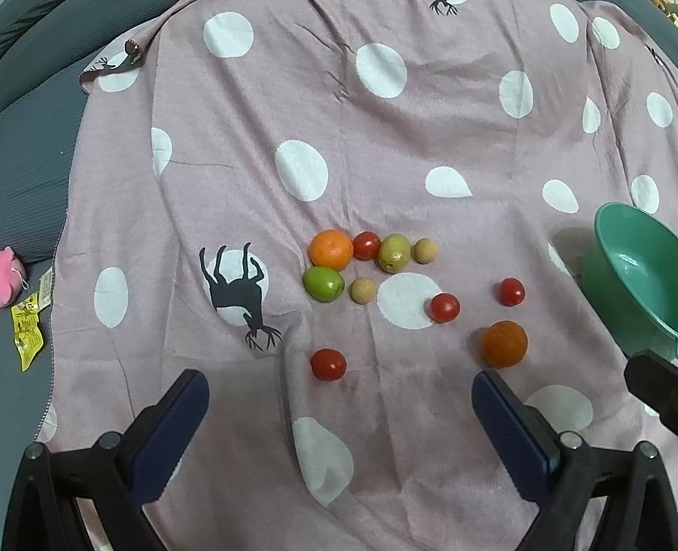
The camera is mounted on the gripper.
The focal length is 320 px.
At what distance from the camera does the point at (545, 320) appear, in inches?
The depth is 10.5 inches.
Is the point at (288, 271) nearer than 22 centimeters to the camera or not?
no
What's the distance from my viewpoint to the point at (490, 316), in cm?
It's 28.6 centimeters away.
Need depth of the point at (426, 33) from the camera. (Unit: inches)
The camera is 11.6 inches from the point at (426, 33).
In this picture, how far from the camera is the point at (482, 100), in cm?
Around 34.6 centimeters.
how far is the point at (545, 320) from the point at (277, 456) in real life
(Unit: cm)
roughly 27.7 centimeters
